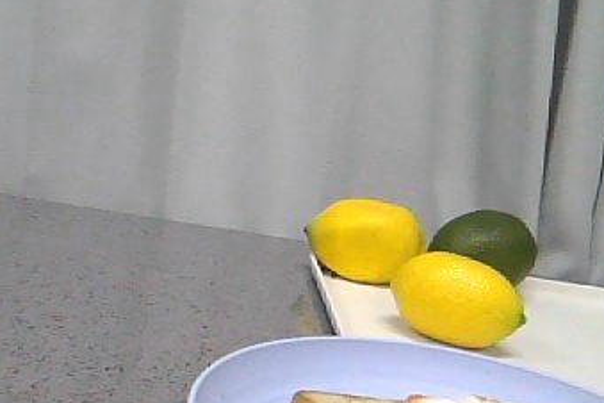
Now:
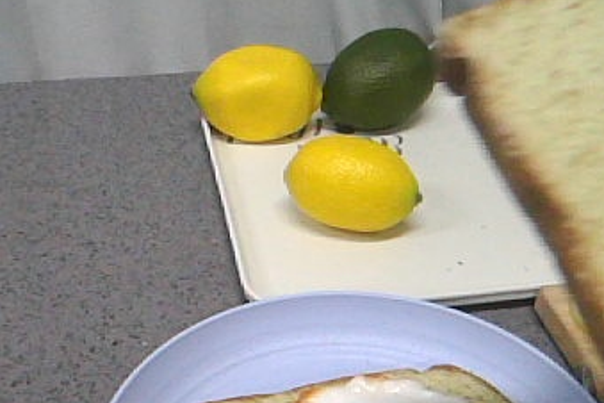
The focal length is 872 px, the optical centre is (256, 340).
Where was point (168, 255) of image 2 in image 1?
[268, 326]
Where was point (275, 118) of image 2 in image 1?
[380, 260]
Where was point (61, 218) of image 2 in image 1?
[169, 289]
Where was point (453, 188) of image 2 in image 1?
[549, 339]
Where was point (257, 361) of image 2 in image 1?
[357, 389]
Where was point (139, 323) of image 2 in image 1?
hidden
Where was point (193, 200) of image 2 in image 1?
[295, 302]
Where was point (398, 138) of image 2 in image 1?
hidden
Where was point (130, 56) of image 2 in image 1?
[247, 214]
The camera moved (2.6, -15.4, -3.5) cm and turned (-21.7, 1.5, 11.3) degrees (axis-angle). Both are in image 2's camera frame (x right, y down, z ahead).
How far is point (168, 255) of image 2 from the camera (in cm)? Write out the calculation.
Same point in image 1: (268, 326)
Lens distortion: small
With the camera's turn undone = (268, 326) rotated by (21.7, -1.5, -11.3) degrees = (207, -21)
Shift in y = -21 - 255 = -276 px
Pixels from centre = -21 - 340 = -361 px
Depth = (focal length × move down - pixels from centre × move ahead) / shift = (872 × (-15.4) - (-361) × (-3.5)) / (-276) = (-13428.8 - 1263.5) / (-276) = -14692.3 / (-276) = 53.2 cm
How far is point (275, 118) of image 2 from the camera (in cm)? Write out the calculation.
Same point in image 1: (380, 260)
Lens distortion: small
With the camera's turn undone = (380, 260) rotated by (21.7, -1.5, -11.3) degrees = (315, -125)
Shift in y = -125 - 118 = -243 px
Pixels from centre = -125 - 340 = -465 px
Depth = (focal length × move down - pixels from centre × move ahead) / shift = (872 × (-15.4) - (-465) × (-3.5)) / (-243) = (-13428.8 - 1627.5) / (-243) = -15056.3 / (-243) = 62.0 cm
